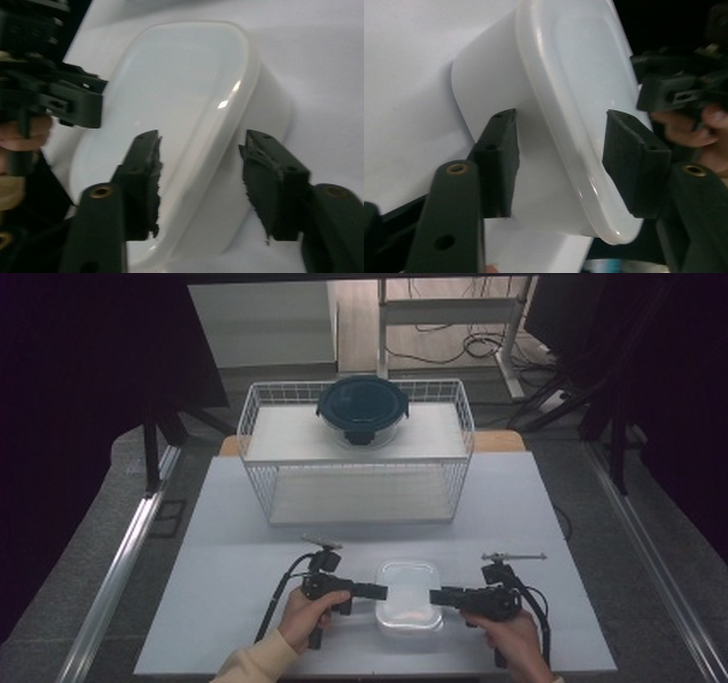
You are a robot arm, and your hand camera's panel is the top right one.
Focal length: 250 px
Input: what depth is the spot at pixel (607, 173) at
Output: 0.098 meters
Input: From this vantage point, how far off is the spot at pixel (712, 58)?
Output: 0.212 meters
Input: Quick one: the spot at pixel (481, 175) or the spot at pixel (466, 124), which is farther out from the camera?
Output: the spot at pixel (466, 124)
